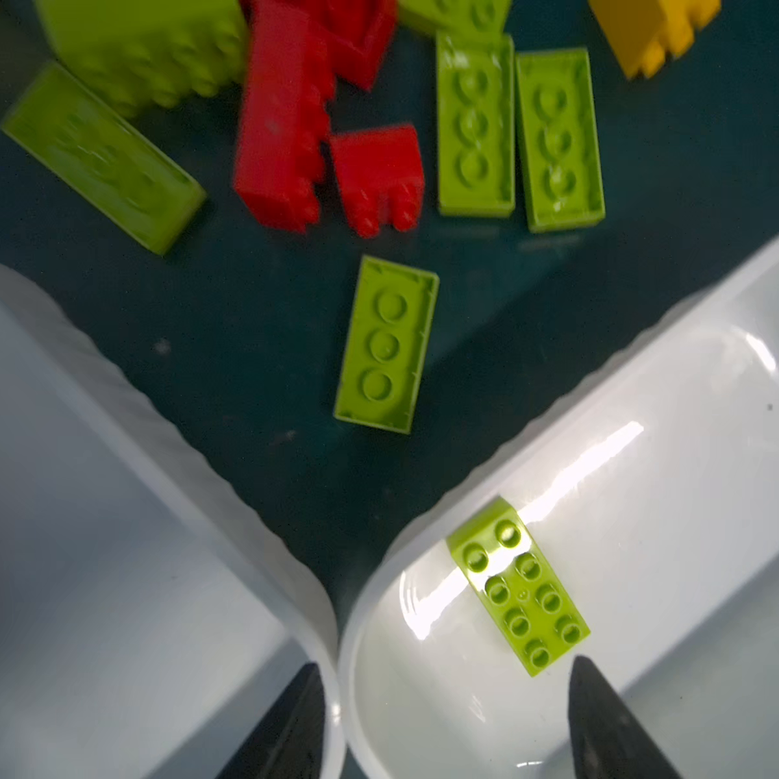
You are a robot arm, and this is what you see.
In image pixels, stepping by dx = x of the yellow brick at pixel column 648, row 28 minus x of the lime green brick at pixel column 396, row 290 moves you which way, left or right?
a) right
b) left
a
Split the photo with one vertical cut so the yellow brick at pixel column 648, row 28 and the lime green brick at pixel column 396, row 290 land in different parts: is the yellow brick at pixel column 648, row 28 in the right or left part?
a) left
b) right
b
